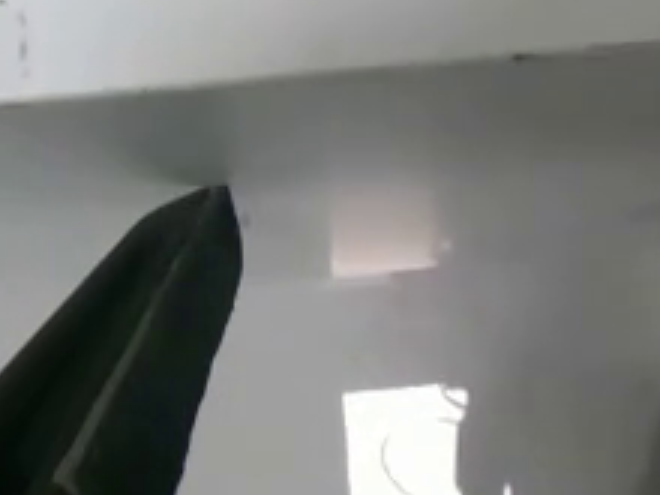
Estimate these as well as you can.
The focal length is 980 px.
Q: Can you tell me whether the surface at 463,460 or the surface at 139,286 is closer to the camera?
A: The surface at 139,286
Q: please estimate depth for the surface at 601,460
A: 58.8 cm
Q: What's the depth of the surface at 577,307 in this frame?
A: 59.8 cm
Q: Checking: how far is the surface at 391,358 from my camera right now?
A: 61.4 cm
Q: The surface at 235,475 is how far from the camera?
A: 62.7 cm
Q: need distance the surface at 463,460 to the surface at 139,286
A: 51.7 cm
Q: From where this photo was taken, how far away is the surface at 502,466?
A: 59.4 cm
